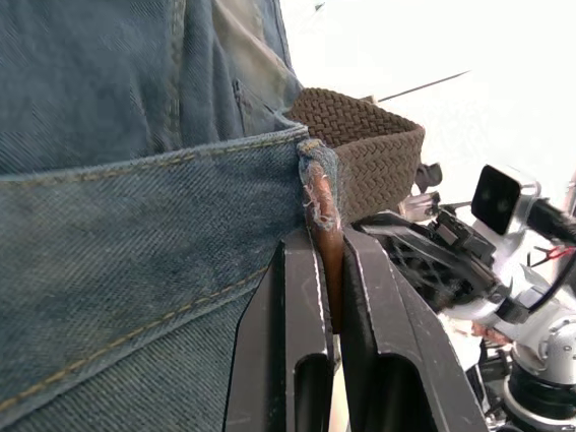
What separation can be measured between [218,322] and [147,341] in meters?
0.02

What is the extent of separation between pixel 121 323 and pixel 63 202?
3.1cm

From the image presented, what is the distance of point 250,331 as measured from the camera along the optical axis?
67 mm

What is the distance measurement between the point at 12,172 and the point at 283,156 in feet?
0.23

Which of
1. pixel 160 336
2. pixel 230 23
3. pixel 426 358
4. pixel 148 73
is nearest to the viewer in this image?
pixel 426 358

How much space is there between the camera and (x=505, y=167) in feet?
0.86

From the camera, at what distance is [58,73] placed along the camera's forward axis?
10.7cm

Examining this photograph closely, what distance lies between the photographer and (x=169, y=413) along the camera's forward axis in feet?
0.32

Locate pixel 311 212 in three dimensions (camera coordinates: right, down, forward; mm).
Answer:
(5, -1, 90)

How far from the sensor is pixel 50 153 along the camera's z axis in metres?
0.10

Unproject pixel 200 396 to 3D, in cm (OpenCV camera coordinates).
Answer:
(-2.3, 4.7, 10.4)

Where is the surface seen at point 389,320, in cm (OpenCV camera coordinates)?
(1.7, 1.7, 6.6)

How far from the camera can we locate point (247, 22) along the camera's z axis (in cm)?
28.8

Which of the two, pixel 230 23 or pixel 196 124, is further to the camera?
pixel 230 23

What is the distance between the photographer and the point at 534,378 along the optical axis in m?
0.34

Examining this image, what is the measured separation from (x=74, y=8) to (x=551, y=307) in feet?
1.13

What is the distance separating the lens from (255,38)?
291mm

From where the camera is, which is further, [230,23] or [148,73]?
[230,23]

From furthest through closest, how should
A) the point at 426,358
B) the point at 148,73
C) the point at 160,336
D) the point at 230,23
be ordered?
the point at 230,23
the point at 148,73
the point at 160,336
the point at 426,358

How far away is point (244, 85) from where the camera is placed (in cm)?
24.0

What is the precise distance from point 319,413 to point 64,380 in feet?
0.18

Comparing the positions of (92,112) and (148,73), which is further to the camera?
(148,73)

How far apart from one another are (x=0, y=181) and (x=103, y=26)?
6.5 cm
